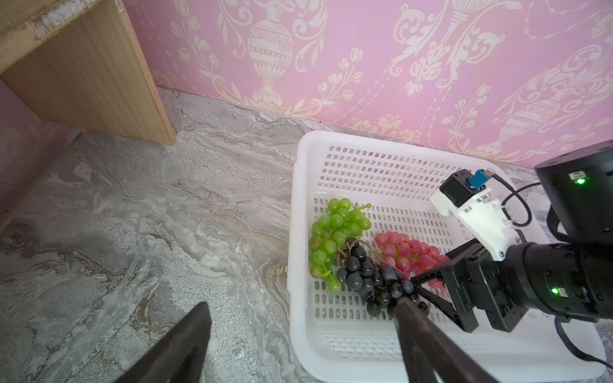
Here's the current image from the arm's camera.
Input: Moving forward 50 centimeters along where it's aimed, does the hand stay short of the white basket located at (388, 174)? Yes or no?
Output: No
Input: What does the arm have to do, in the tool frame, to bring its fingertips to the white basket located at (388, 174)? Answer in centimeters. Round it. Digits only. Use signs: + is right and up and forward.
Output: 14, -6, 27
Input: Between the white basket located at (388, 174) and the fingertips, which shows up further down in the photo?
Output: The fingertips
